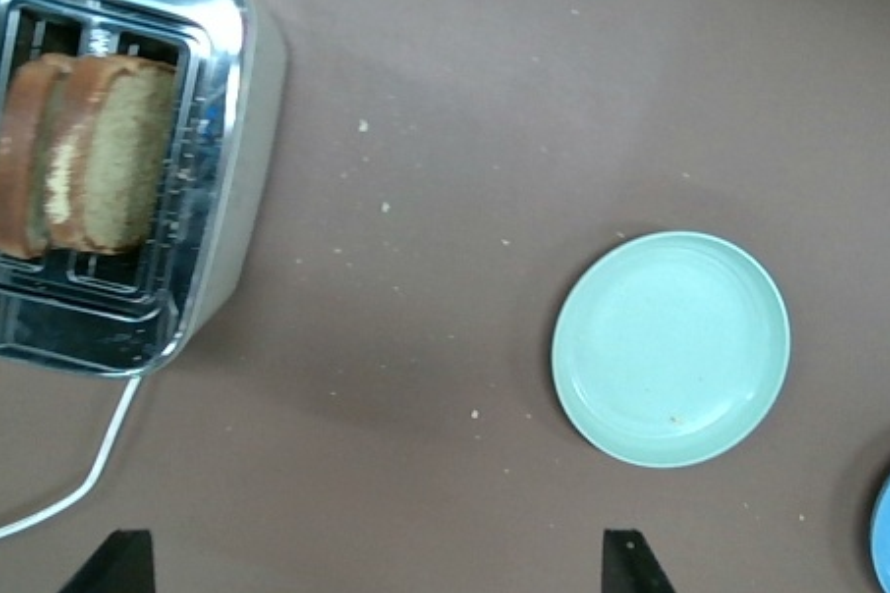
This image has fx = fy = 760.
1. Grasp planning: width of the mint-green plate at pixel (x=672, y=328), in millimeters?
197 millimeters
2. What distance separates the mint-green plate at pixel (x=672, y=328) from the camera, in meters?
0.629 meters
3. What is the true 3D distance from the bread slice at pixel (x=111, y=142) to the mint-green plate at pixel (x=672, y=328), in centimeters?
45.2 centimeters
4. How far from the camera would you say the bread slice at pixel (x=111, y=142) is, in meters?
0.388 meters
